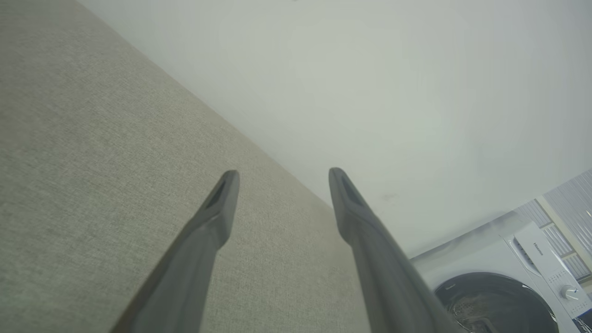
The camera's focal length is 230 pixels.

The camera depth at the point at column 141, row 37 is 50 cm.
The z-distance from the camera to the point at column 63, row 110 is 19 cm.
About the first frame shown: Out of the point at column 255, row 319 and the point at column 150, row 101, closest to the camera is the point at column 255, row 319.
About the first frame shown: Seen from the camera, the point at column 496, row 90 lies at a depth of 68 cm.
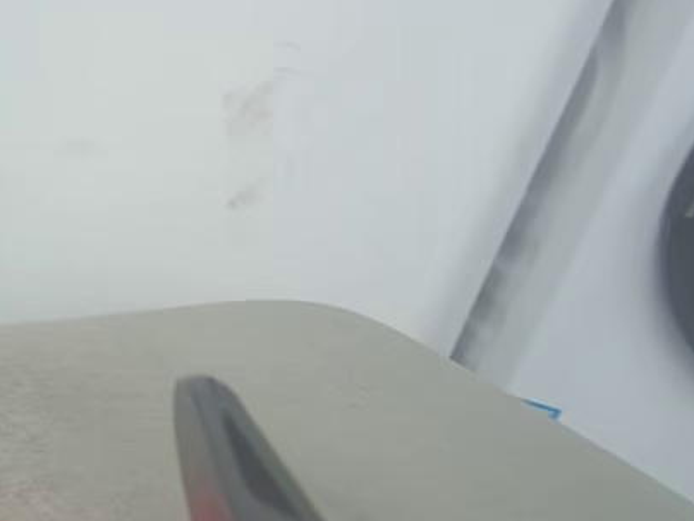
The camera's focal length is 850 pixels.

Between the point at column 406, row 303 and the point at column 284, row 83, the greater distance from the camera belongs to the point at column 406, row 303.
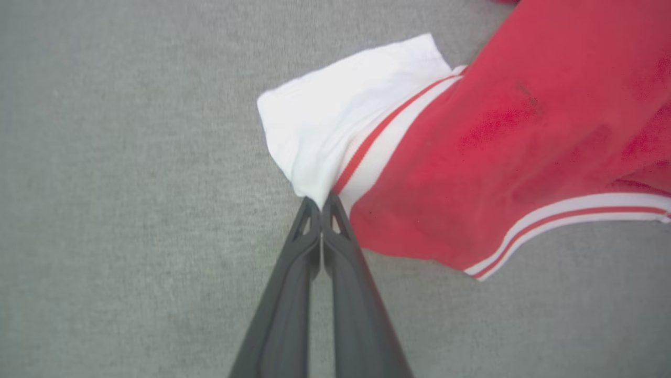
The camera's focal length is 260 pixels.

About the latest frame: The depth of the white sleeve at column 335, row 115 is 16 cm.
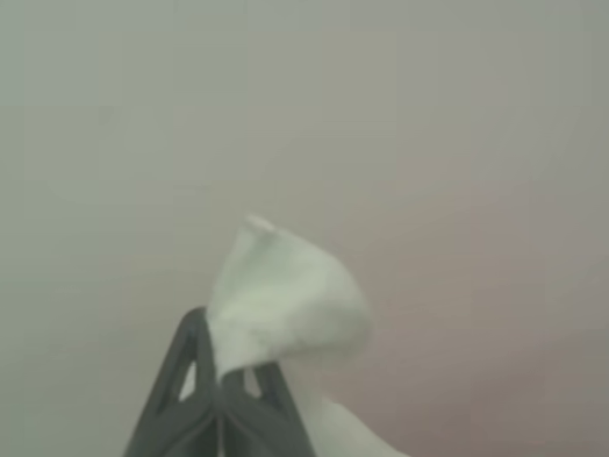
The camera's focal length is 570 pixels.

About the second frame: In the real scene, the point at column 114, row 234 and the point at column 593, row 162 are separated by 54 cm, point to point.
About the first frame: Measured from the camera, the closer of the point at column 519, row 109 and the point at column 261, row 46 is the point at column 261, row 46.
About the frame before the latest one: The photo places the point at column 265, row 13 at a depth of 19 cm.
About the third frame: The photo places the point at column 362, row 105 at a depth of 16 cm.
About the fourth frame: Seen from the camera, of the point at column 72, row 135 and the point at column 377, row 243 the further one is the point at column 377, row 243.
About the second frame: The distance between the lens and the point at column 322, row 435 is 46 cm.
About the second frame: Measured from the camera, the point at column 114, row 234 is 73 cm away.
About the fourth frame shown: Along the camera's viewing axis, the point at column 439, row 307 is 33 cm out.
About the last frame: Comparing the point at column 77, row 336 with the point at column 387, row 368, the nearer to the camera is the point at column 77, row 336.
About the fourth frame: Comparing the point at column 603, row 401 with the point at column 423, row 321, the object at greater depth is the point at column 603, row 401.
